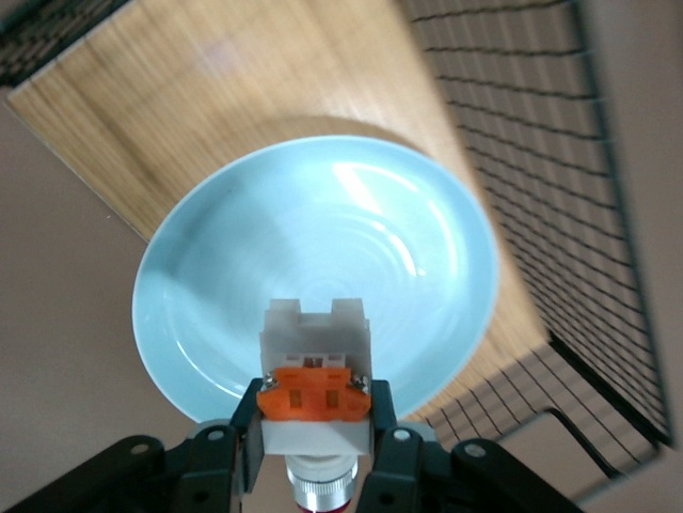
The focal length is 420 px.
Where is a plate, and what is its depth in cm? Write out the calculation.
Position in the image: (312, 219)
Edge pixels: (136, 281), (497, 273)
Size in pixels = √((497 - 136)² + (281 - 273)²) = 361 px
Physical size ≈ 17.4 cm
Distance from the camera = focal length × physical size / size in pixels = 420 × 17.4 / 361 = 20.2 cm
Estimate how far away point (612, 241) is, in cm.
14.4
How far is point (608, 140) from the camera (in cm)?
11.7
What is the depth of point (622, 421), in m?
0.23
